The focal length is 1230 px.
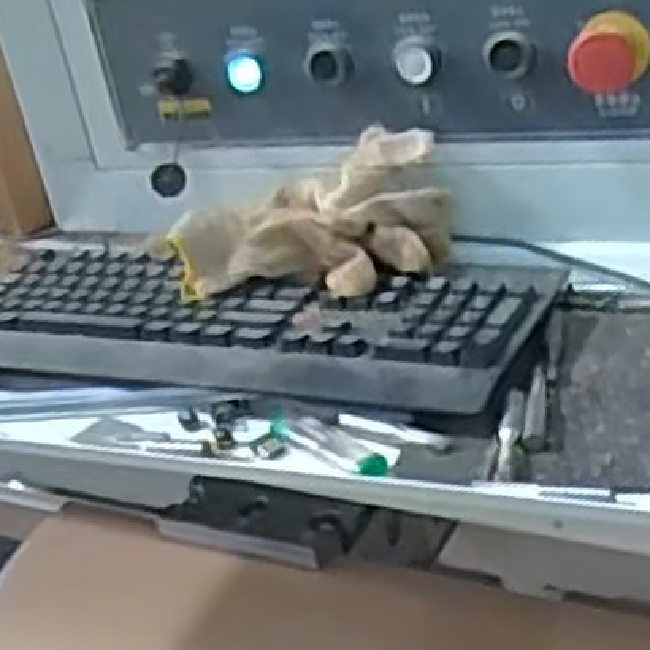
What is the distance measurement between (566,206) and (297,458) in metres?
0.255

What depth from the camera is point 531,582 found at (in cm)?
119.0

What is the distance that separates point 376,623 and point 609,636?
0.156m

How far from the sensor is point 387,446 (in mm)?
688

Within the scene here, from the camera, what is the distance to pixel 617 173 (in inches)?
30.83

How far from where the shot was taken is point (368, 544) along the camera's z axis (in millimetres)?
1016

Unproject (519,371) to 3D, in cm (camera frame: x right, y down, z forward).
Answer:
(11.1, 2.7, 70.2)

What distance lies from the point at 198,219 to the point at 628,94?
29.1 centimetres

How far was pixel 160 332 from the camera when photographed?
80.8 cm

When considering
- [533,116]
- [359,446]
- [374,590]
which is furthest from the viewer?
[374,590]

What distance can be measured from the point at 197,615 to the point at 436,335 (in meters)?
0.288

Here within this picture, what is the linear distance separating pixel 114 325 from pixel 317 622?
246 mm

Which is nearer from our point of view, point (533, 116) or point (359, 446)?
point (359, 446)

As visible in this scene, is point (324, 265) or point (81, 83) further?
point (81, 83)

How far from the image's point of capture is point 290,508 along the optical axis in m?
0.948

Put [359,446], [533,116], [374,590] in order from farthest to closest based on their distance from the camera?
[374,590]
[533,116]
[359,446]

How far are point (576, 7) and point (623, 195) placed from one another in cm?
12.5

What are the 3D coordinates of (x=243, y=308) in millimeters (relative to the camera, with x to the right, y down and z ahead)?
(-54, -11, 814)

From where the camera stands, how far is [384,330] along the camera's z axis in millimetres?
748

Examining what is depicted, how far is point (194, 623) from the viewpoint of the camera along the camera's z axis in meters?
0.864

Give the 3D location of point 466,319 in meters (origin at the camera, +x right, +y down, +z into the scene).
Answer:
(0.086, -0.003, 0.741)

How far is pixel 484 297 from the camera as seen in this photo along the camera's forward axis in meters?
0.763
